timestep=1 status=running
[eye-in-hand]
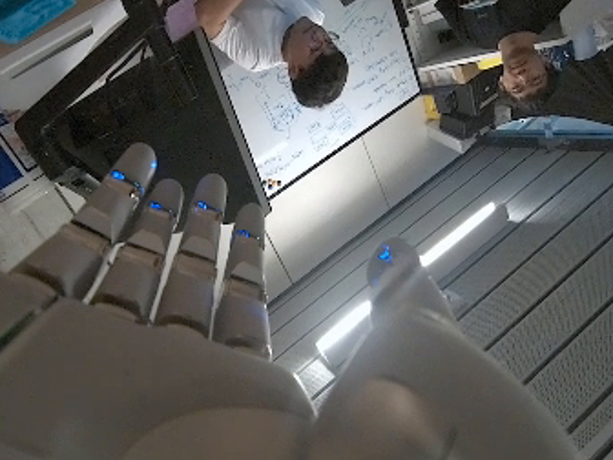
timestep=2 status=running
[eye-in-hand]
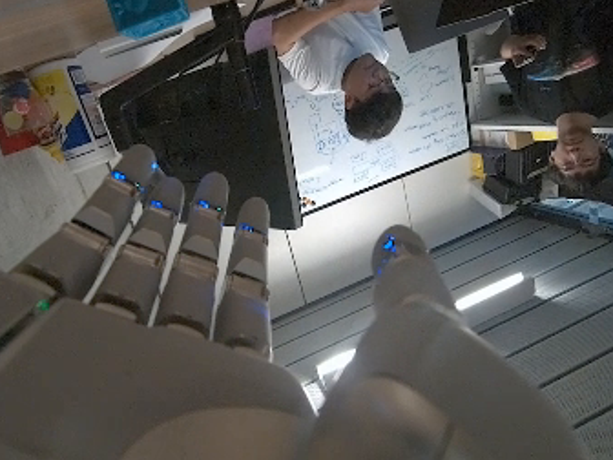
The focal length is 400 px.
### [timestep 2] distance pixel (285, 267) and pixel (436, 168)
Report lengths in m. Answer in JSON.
{"answer_m": 1.20}

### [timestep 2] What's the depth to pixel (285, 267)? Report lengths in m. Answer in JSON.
{"answer_m": 2.67}

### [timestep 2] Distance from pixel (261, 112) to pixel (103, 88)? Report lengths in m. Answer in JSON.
{"answer_m": 0.38}

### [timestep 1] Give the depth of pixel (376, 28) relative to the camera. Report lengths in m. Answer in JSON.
{"answer_m": 2.39}

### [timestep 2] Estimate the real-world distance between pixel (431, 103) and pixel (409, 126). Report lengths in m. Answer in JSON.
{"answer_m": 0.18}

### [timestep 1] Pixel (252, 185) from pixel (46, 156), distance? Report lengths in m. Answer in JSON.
{"answer_m": 0.38}

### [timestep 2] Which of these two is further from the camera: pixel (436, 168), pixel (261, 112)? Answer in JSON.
{"answer": "pixel (436, 168)"}

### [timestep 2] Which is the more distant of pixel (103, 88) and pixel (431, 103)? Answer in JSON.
{"answer": "pixel (431, 103)"}

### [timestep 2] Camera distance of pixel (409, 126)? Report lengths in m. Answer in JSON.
{"answer_m": 2.49}

